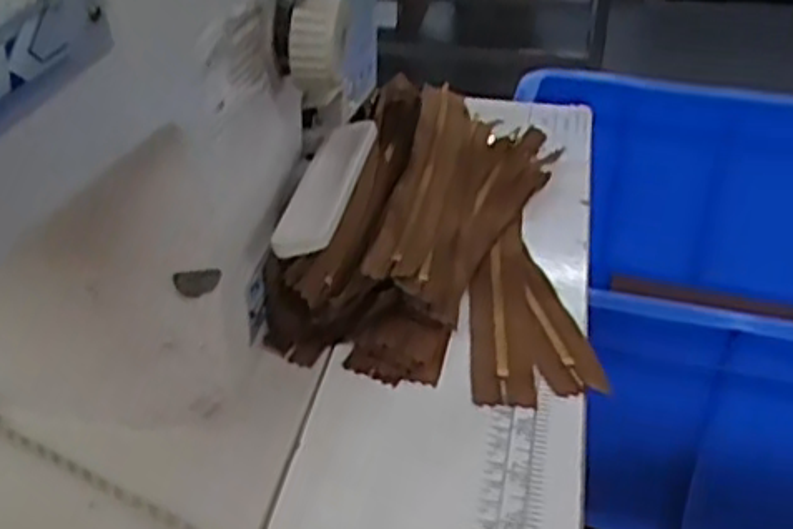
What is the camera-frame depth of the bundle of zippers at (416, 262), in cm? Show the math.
Edges: (264, 340), (588, 342)
Real size across the view ≈ 16.8 cm
Size in the image = √((588 − 264)² + (342 − 340)²) = 324 px
Focal length ≈ 960 px
Depth = focal length × real size / size in the image = 960 × 16.8 / 324 = 49.8 cm
